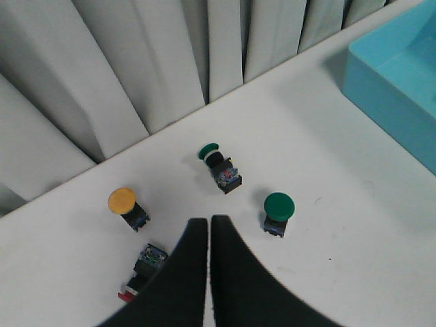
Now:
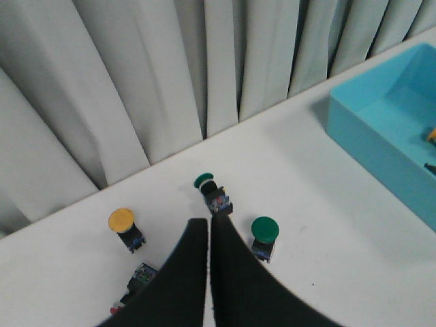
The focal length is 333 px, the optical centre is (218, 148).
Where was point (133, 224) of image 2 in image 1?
[135, 204]
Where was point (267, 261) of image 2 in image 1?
[280, 236]
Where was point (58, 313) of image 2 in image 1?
[64, 297]
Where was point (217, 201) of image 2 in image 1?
[225, 174]
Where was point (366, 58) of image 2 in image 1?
[386, 4]
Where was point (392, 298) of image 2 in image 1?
[414, 272]
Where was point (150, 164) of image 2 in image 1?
[150, 134]
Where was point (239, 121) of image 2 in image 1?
[245, 82]
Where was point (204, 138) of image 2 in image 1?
[206, 103]
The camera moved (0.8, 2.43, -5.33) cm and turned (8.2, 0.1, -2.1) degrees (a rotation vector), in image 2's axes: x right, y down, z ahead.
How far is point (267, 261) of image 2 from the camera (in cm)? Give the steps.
In image 1: (280, 236)
Lens distortion: small
Corrected for the turn = (280, 236) rotated by (-8.2, -0.1, 2.1) degrees = (278, 292)
Disparity in y = 292 − 261 = 31 px
Pixels from centre = 292 − 148 = 144 px
Depth = (focal length × move down − pixels from centre × move ahead) / disparity = (333 × 2.43 − 144 × (-5.33)) / 31 = (809.19 − (-767.52)) / 31 = 1576.71 / 31 = 50.9 cm
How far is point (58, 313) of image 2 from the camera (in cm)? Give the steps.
In image 1: (64, 297)
Lens distortion: small
Corrected for the turn = (64, 297) rotated by (-8.2, -0.1, 2.1) degrees = (44, 352)
Disparity in y = 352 − 313 = 39 px
Pixels from centre = 352 − 148 = 204 px
Depth = (focal length × move down − pixels from centre × move ahead) / disparity = (333 × 2.43 − 204 × (-5.33)) / 39 = (809.19 − (-1087.32)) / 39 = 1896.51 / 39 = 48.6 cm
